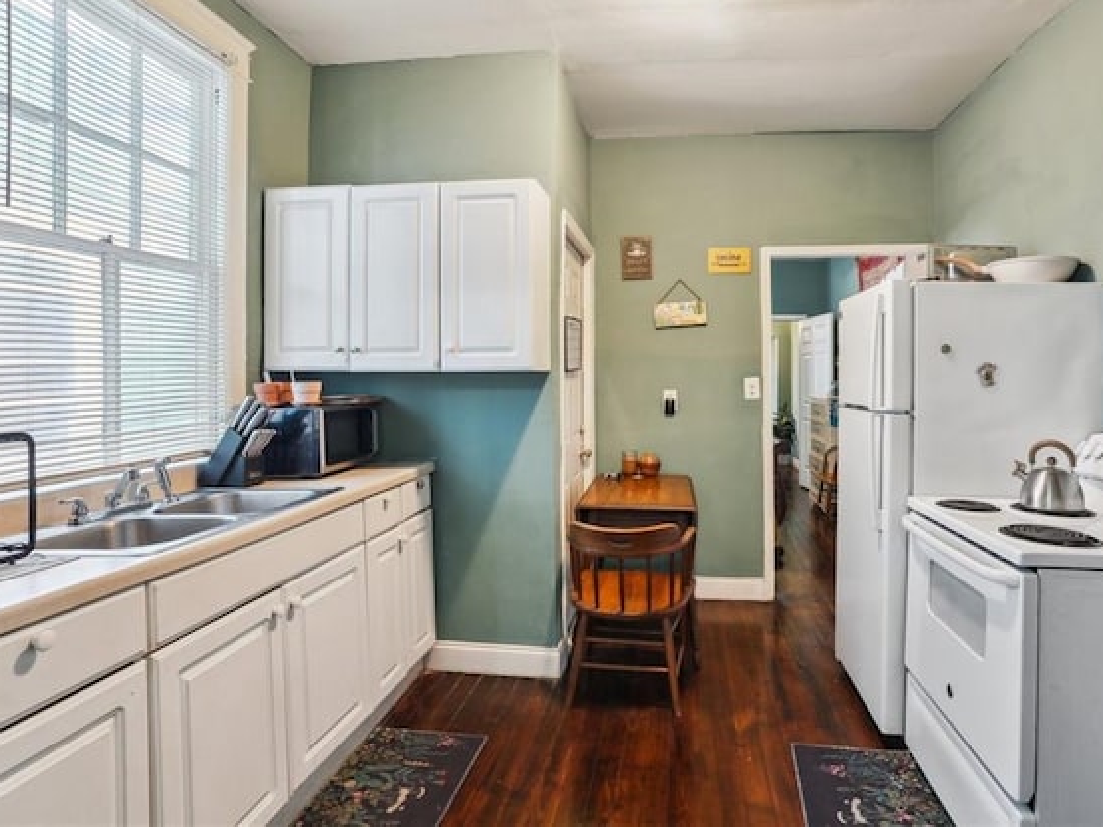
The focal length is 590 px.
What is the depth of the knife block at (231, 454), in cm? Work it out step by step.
Opposite edges: (199, 486), (273, 430)
Physical size ≈ 31.8 cm
Apparent size = √((273 - 199)² + (486 - 430)²) = 93 px
Depth = focal length × physical size / apparent size = 590 × 31.8 / 93 = 201.7 cm
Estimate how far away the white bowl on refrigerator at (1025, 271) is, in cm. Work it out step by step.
Opposite edges: (982, 269), (1077, 269)
Physical size ≈ 34.1 cm
Apparent size = 1077 - 982 = 95 px
Depth = focal length × physical size / apparent size = 590 × 34.1 / 95 = 211.8 cm
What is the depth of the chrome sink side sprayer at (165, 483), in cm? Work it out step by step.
Opposite edges: (160, 458), (167, 502)
Physical size ≈ 13.4 cm
Apparent size = √((167 - 160)² + (502 - 458)²) = 45 px
Depth = focal length × physical size / apparent size = 590 × 13.4 / 45 = 175.7 cm
